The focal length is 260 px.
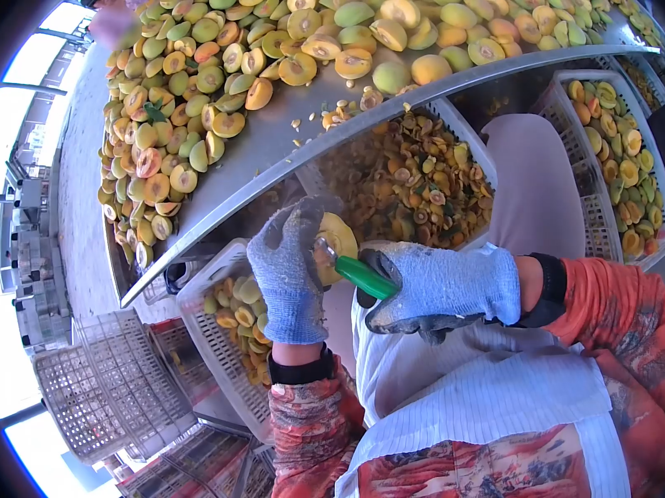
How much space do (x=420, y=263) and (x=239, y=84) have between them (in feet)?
1.46

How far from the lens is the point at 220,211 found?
1.263 feet

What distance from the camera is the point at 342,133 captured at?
0.31 meters

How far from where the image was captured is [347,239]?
9.26 inches

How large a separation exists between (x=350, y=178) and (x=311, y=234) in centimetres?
43.4

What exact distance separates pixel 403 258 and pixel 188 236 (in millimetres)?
391

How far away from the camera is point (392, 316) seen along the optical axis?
0.18 meters

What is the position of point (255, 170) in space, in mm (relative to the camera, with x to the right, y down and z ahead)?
(-137, -137, 420)

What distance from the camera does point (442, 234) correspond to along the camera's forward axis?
19.06 inches

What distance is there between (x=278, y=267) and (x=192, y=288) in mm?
617

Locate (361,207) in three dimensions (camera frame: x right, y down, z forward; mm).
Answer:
(64, -93, 561)

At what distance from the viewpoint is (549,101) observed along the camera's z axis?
1.287 ft

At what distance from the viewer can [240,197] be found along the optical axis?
1.212 feet

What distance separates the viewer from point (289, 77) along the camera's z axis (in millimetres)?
358

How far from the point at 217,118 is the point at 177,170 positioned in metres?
0.13

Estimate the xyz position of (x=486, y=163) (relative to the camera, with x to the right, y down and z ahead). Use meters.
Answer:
(0.302, -0.173, 0.420)

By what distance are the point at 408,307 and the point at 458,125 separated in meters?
0.44

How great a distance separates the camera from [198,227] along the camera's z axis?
405mm
